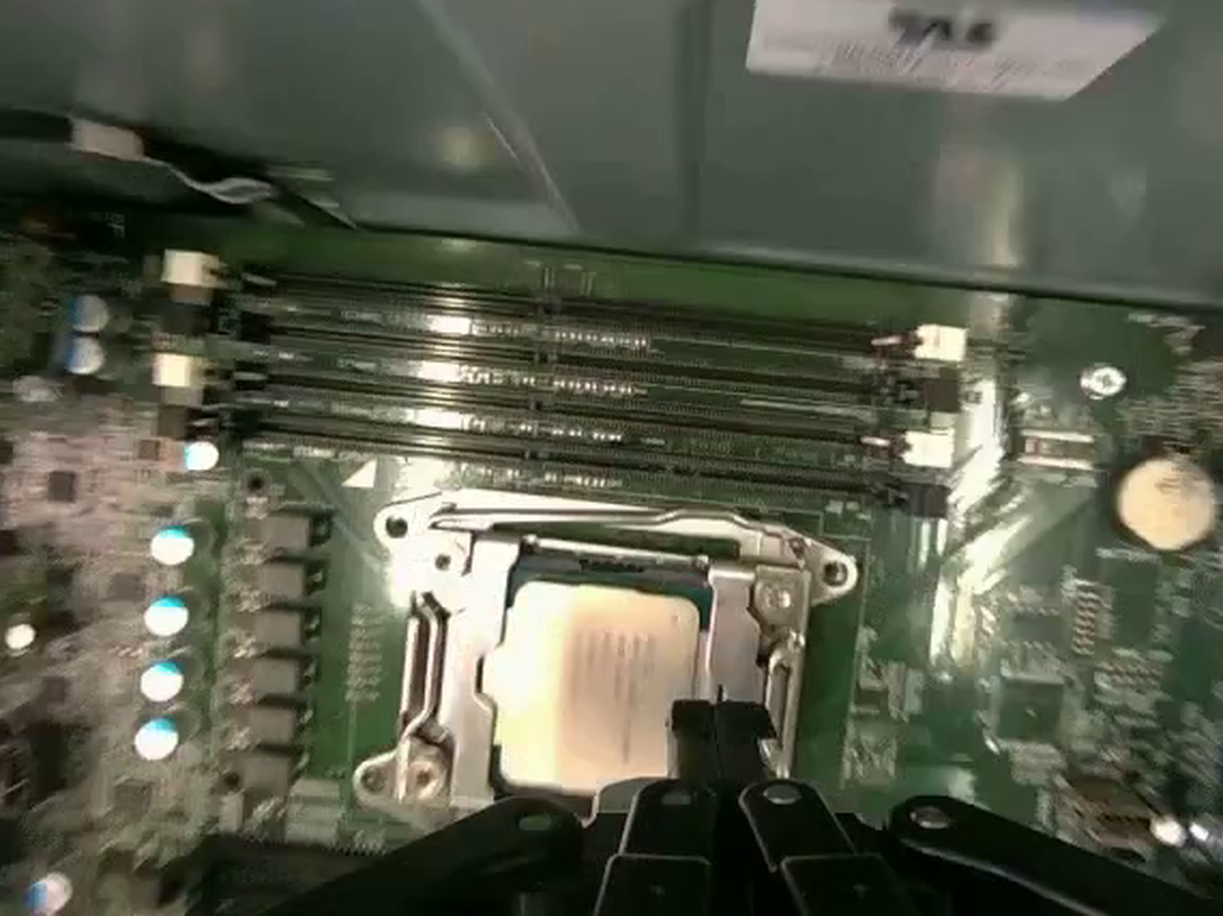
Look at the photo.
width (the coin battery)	21mm
